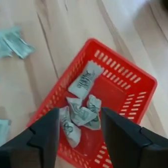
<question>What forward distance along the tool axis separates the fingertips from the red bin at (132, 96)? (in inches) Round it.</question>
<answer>5 inches in the pointing direction.</answer>
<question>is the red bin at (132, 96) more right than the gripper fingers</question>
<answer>yes</answer>
